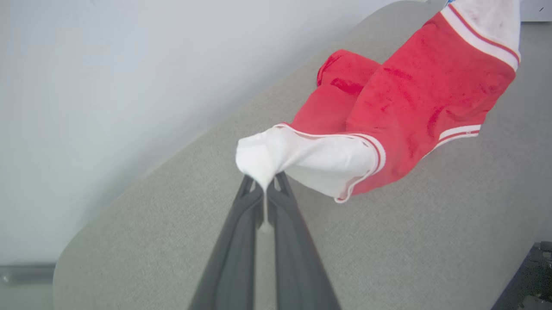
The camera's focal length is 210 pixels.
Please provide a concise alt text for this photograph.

A gripper grasps the end of a red and white piece of fabric over a grey surface.

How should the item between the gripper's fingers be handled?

It should be held firmly but lifted gently, as it is soft and could snag or stretch if pulled sharply.

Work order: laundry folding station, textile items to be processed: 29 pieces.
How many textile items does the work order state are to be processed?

The work order states that 29 pieces are to be processed.

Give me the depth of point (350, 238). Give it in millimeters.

~313 mm.

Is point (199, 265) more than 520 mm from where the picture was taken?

No.

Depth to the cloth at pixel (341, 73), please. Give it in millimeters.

~447 mm.

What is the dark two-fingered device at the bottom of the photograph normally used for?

It is normally used for grasping and holding objects so that they can be moved.

